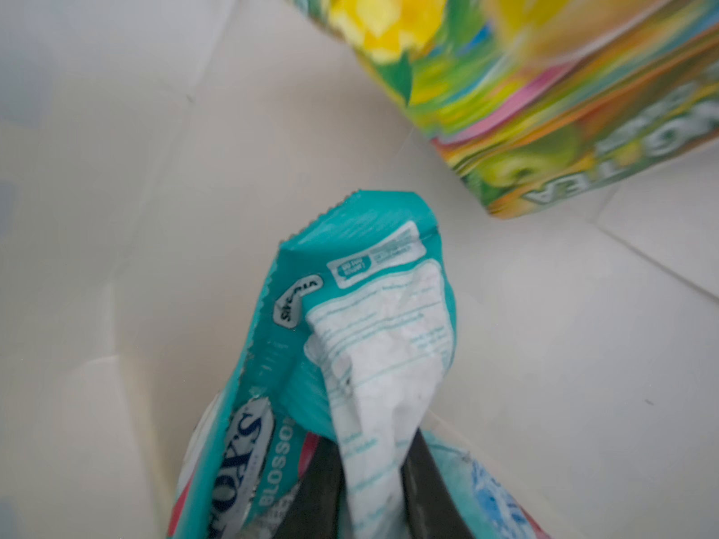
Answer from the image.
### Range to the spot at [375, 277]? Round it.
roughly 9 centimeters

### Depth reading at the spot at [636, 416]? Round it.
roughly 11 centimeters

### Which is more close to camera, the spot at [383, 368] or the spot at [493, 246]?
the spot at [383, 368]

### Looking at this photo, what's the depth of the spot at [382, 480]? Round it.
roughly 7 centimeters

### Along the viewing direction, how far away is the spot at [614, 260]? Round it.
roughly 10 centimeters

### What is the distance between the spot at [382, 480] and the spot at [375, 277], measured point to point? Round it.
roughly 5 centimeters

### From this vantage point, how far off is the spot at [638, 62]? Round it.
roughly 5 centimeters

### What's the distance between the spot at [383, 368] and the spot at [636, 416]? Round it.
roughly 10 centimeters

